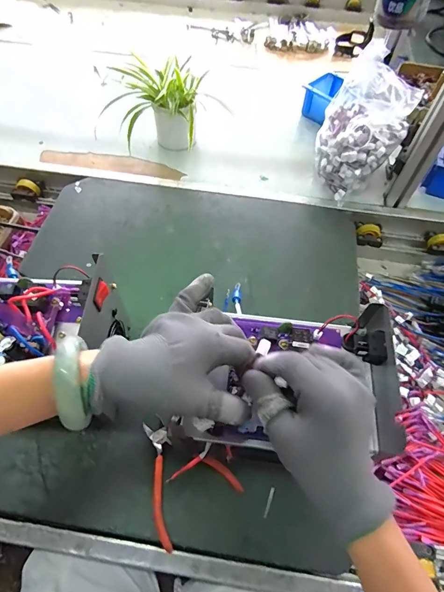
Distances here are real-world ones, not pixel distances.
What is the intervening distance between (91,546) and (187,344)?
32.1cm

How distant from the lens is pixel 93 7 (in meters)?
1.359

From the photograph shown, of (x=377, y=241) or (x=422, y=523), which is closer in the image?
(x=422, y=523)

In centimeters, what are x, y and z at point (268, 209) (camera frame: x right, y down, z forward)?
(9.3, -17.5, 71.6)

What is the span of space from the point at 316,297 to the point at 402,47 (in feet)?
3.466

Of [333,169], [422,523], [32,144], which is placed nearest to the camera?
[422,523]

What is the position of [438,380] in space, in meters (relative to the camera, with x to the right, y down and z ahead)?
(0.361, 0.141, 0.594)

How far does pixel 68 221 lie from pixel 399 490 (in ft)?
2.299

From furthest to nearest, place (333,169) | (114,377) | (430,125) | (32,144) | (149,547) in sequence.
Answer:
(32,144), (333,169), (430,125), (149,547), (114,377)

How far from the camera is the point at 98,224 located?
0.668 m

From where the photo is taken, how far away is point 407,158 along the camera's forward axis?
0.648 metres

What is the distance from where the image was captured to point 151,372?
26.4 cm

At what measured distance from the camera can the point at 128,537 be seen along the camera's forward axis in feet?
1.418

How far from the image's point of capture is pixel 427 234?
2.415ft

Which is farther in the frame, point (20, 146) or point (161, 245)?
point (20, 146)

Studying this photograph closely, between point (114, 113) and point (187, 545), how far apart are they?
2.577ft

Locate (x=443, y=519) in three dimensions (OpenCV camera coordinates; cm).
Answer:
(30.4, 30.6, 48.8)

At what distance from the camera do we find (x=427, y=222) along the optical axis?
744mm

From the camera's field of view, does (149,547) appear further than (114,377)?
Yes

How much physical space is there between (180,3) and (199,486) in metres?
1.675

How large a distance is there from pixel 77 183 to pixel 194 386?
0.622 meters

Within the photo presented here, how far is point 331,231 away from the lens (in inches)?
27.42

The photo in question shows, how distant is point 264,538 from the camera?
431 mm
